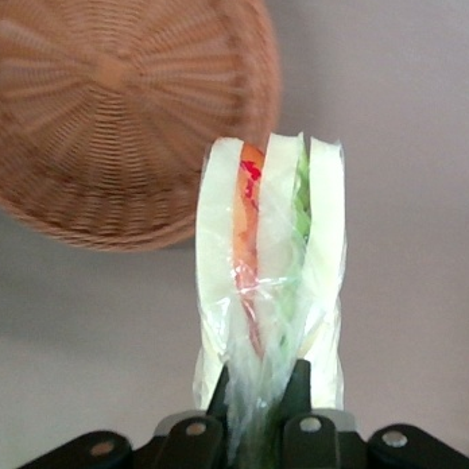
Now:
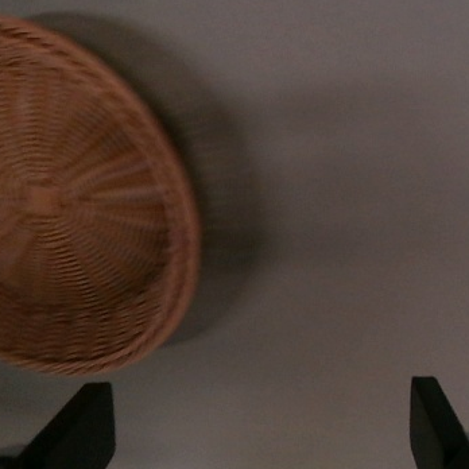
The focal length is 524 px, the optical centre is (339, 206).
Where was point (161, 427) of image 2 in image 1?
[117, 327]
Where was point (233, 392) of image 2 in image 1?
hidden
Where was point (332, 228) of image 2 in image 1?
[363, 188]
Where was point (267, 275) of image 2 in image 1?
hidden
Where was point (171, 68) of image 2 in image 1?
[286, 4]
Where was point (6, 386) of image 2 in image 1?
out of view
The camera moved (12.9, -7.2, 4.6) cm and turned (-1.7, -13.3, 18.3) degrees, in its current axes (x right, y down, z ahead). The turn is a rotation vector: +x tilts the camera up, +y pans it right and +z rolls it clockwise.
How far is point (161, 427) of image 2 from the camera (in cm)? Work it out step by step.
Match in image 1: (117, 327)
Lens distortion: small
With the camera's turn undone = (117, 327) rotated by (1.7, 13.3, -18.3) degrees = (291, 345)
Shift in x = 291 - 161 = 130 px
Pixels from centre = 291 - 339 = -48 px
Depth = (focal length × move right - pixels from centre × move ahead) / shift = (524 × 12.9 - (-48) × 4.6) / 130 = (6759.6 - (-220.8)) / 130 = 6980.4 / 130 = 53.7 cm
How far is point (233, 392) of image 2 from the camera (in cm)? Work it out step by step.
Match in image 1: hidden, so can't triangulate
Estimated depth ≈ 49.8 cm
